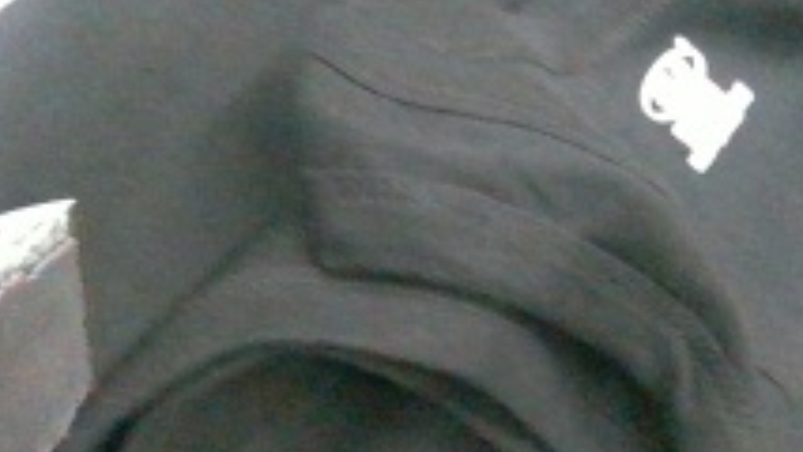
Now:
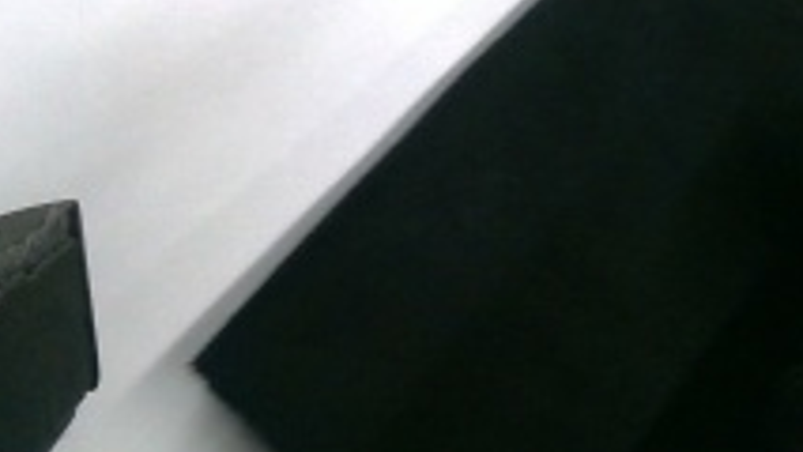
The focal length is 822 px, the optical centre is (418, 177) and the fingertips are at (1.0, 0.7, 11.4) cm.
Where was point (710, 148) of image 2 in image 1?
[232, 89]
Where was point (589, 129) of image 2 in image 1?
[91, 78]
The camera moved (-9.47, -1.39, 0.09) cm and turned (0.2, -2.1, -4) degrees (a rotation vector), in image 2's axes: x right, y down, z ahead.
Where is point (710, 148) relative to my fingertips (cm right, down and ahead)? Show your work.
Match in image 1: (232, 89)
Lens distortion: small
With the camera's turn undone = (232, 89) rotated by (-0.2, 2.1, 4) degrees = (270, 81)
Parallax in x = 270 - 710 = -440 px
Pixels from centre = 270 - 418 = -148 px
Depth = (focal length · move right - pixels from centre · move ahead) / parallax = (822 · (-9.47) - (-148) · 0.09) / (-440) = (-7784.34 - (-13.32)) / (-440) = -7771.02 / (-440) = 17.7 cm
Right of the camera = (x - centre x) · depth / focal length = (710 - 418) · 17.7 / 822 = 6.3 cm
Down from the camera = (y - centre y) · depth / focal length = (148 - 177) · 17.7 / 822 = -0.6 cm
From the fingertips = (right, down, depth) - fingertips = (6.3, -0.6, 17.7) - (1.0, 0.7, 11.4) = (5.3, -1.3, 6.3) cm
Would the fingertips close on that exact spot? no
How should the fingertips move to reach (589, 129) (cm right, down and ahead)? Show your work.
Match in image 1: (91, 78)
Lens distortion: small
With the camera's turn undone = (91, 78) rotated by (-0.2, 2.1, 4) degrees = (133, 61)
Parallax in x = 133 - 589 = -456 px
Pixels from centre = 133 - 418 = -285 px
Depth = (focal length · move right - pixels from centre · move ahead) / parallax = (822 · (-9.47) - (-285) · 0.09) / (-456) = (-7784.34 - (-25.65)) / (-456) = -7758.69 / (-456) = 17.0 cm
Right of the camera = (x - centre x) · depth / focal length = (589 - 418) · 17.0 / 822 = 3.5 cm
Down from the camera = (y - centre y) · depth / focal length = (129 - 177) · 17.0 / 822 = -1.0 cm
From the fingertips = (right, down, depth) - fingertips = (3.5, -1.0, 17.0) - (1.0, 0.7, 11.4) = (2.5, -1.7, 5.6) cm
Would the fingertips close on that exact spot? no
